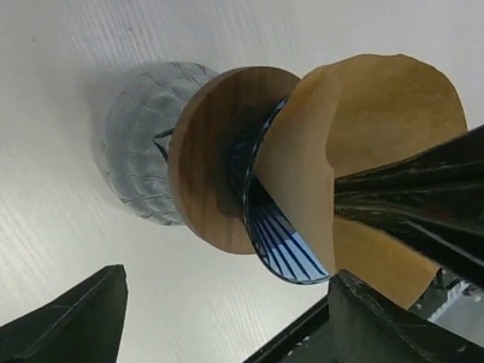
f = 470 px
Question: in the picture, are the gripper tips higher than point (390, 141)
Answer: no

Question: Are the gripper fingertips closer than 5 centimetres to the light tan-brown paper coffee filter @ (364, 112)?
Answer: no

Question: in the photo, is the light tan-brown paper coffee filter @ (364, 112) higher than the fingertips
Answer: yes

